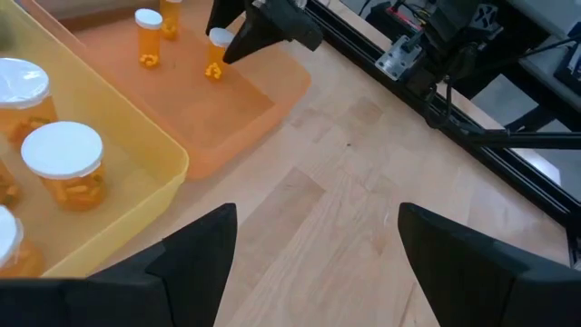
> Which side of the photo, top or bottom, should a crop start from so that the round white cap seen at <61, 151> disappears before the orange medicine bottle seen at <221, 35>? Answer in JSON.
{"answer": "bottom"}
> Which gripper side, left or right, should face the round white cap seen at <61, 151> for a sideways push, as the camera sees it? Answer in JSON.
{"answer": "left"}
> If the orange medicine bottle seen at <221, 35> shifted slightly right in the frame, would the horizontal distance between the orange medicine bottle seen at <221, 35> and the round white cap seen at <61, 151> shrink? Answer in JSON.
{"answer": "no"}
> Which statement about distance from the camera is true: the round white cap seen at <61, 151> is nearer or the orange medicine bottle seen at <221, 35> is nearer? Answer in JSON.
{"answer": "the round white cap is nearer"}
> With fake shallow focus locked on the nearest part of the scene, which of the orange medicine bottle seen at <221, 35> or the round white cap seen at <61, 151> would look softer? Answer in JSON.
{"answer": "the orange medicine bottle"}
